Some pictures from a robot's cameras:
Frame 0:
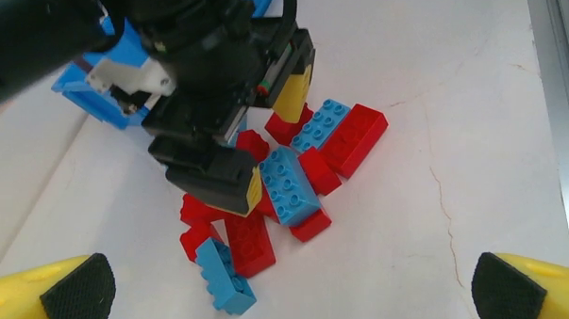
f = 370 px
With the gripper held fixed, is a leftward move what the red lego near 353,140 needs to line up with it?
yes

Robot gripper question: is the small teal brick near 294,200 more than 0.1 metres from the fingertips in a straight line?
yes

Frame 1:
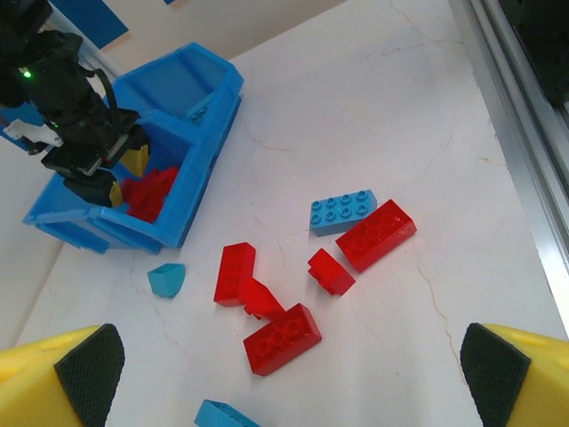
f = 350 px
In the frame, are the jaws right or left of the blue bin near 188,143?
right

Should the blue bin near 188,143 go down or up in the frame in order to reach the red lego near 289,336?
down

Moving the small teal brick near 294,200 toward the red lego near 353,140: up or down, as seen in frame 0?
up

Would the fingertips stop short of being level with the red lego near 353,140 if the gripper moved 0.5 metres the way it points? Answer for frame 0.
no

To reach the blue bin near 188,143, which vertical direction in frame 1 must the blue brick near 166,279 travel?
up

